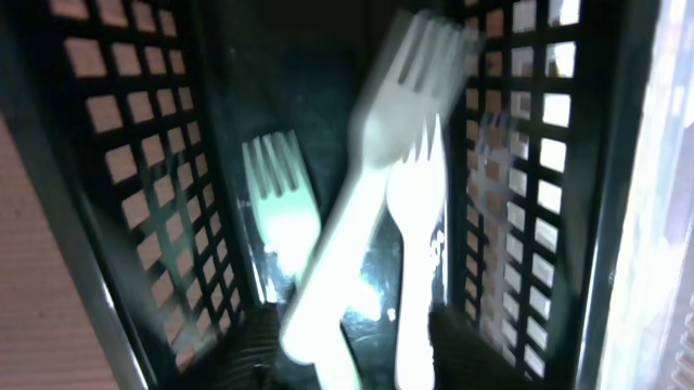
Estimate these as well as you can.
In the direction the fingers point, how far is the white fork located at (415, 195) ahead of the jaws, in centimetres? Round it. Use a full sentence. To be level with the white fork located at (415, 195), the gripper must still advance 7 cm.
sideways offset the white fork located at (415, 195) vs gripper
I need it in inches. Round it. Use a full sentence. Relative to the jaws, the side-to-side position of the white fork located at (415, 195) is 1 in right.
